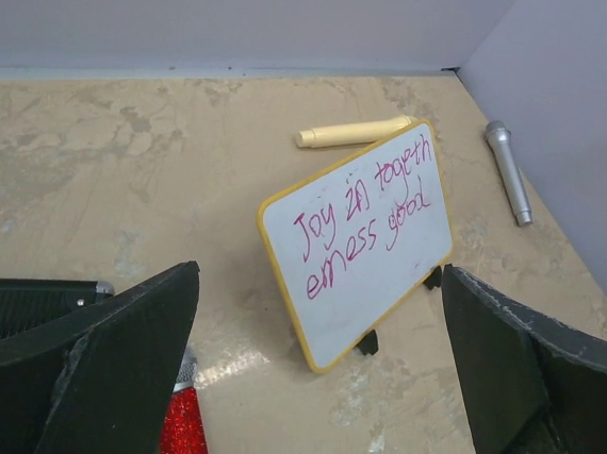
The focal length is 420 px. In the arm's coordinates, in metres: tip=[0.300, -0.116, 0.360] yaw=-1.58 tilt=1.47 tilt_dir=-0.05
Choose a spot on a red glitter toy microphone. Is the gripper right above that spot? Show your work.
Red glitter toy microphone: pixel (182, 437)
Where the gripper would land: (200, 413)
Error right in the image ~ -0.015 m
Error up in the image ~ -0.025 m
Image right, in the arm's axes = (cos(yaw), sin(yaw)) = (cos(-1.58), sin(-1.58)) = (-0.009, -1.000)
Image up, in the arm's axes = (-sin(yaw), cos(yaw)) = (1.000, -0.009)
Move = error right * image right + error up * image up = -0.015 * (-0.009, -1.000) + (-0.025) * (1.000, -0.009) = (-0.025, 0.015) m
New position = tip + move = (0.300, -0.116) + (-0.025, 0.015) = (0.275, -0.101) m
Length of the move = sqrt((-0.025)**2 + 0.015**2) = 0.029 m
Lined up (within 0.02 m)? 0.029 >= 0.02, so no
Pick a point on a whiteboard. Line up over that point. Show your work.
Whiteboard: pixel (355, 235)
Where the gripper would land: (200, 413)
Error right in the image ~ 0.130 m
Error up in the image ~ 0.181 m
Image right, in the arm's axes = (cos(yaw), sin(yaw)) = (cos(-1.58), sin(-1.58)) = (-0.009, -1.000)
Image up, in the arm's axes = (-sin(yaw), cos(yaw)) = (1.000, -0.009)
Move = error right * image right + error up * image up = 0.130 * (-0.009, -1.000) + 0.181 * (1.000, -0.009) = (0.180, -0.132) m
New position = tip + move = (0.300, -0.116) + (0.180, -0.132) = (0.480, -0.248) m
Length of the move = sqrt(0.180**2 + (-0.132)**2) = 0.223 m
Lined up before the move (within 0.02 m)? 0.223 >= 0.02, so no
